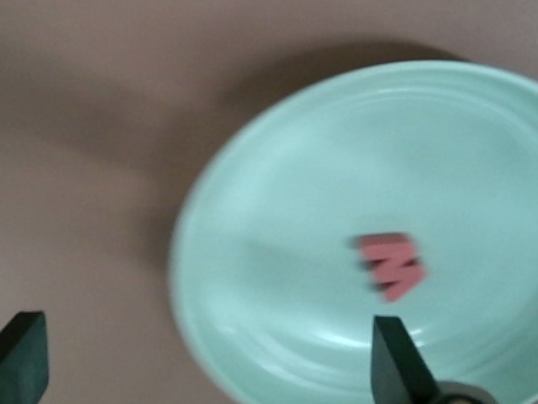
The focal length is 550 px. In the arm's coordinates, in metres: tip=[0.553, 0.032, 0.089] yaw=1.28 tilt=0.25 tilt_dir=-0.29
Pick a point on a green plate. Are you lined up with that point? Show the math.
Green plate: at (220, 209)
Spot straight below the gripper: (222, 202)
Offset right in the picture: about -0.002 m
Offset up in the picture: about -0.004 m
Picture right, in the arm's axes = (cos(yaw), sin(yaw)) = (cos(1.28), sin(1.28)) = (0.287, 0.958)
Picture up, in the arm's axes = (-sin(yaw), cos(yaw)) = (-0.958, 0.287)
Move = offset right * picture right + offset up * picture up = -0.002 * (0.287, 0.958) + (-0.004) * (-0.958, 0.287) = (0.003, -0.003) m
Goal = tip + move = (0.553, 0.032) + (0.003, -0.003) = (0.556, 0.029) m
Distance to move = sqrt(0.003^2 + (-0.003)^2) = 0.004 m
Lined up (within 0.02 m)? 0.004 < 0.02, so yes
